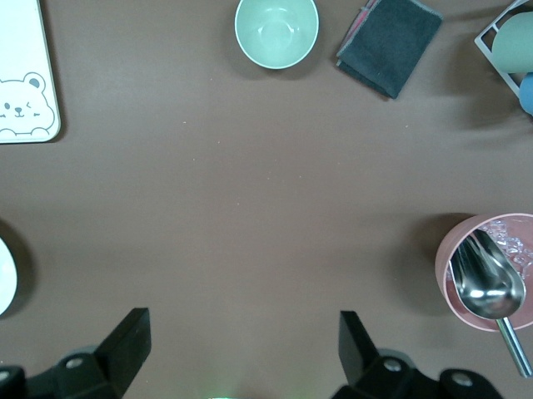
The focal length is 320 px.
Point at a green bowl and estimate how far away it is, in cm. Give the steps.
Pixel: (276, 31)
Opposite edges: (236, 34), (317, 34)
Apparent size = 317 - 236 = 81 px
True size ≈ 12.2 cm
Depth = focal length * true size / apparent size = 320 * 12.2 / 81 = 48.2 cm
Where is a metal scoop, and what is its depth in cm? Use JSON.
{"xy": [491, 288], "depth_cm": 51.6}
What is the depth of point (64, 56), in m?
0.519
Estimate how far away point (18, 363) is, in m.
0.638
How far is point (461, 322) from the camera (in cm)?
61.3
